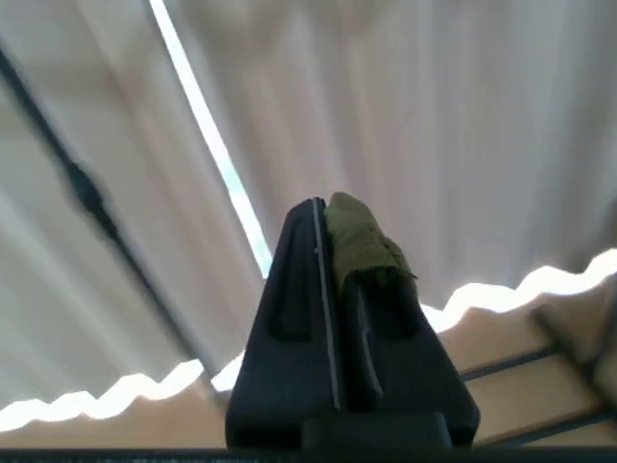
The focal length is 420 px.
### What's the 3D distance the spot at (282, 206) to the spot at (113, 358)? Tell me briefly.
The 3D distance between the spot at (282, 206) and the spot at (113, 358) comes to 674 millimetres.

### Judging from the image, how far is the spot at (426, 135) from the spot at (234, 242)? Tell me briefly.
The estimated distance from the spot at (234, 242) to the spot at (426, 135) is 452 millimetres.

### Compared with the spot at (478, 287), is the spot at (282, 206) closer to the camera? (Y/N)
Y.

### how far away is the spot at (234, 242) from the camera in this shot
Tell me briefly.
In this image, the depth of the spot at (234, 242) is roughly 918 millimetres.

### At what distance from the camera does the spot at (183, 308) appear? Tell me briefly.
The spot at (183, 308) sits 1015 millimetres from the camera.

